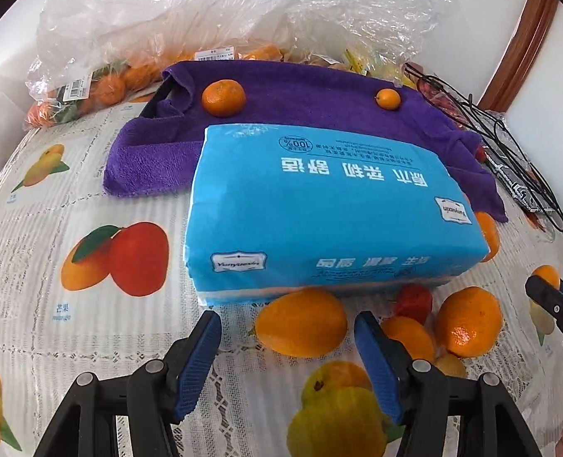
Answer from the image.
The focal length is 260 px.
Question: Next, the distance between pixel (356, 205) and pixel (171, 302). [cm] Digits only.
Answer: 10.6

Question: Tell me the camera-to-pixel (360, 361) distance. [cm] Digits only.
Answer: 11.9

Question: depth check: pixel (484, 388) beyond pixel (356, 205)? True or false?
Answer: False

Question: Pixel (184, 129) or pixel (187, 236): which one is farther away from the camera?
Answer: pixel (184, 129)

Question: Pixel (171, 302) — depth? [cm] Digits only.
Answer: 12.6

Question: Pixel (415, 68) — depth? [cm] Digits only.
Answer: 36.3

